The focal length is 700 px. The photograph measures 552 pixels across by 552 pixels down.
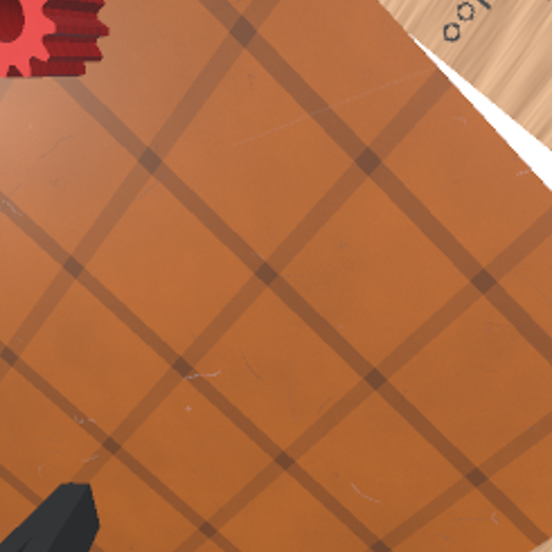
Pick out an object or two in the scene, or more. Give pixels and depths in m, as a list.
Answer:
- gear (48, 7): 0.196 m

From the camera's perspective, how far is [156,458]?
0.831 feet

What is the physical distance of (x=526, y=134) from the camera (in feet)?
0.60

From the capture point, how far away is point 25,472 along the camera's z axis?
0.28m

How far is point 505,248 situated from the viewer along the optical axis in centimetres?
19.1

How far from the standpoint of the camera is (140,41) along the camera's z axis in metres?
0.21
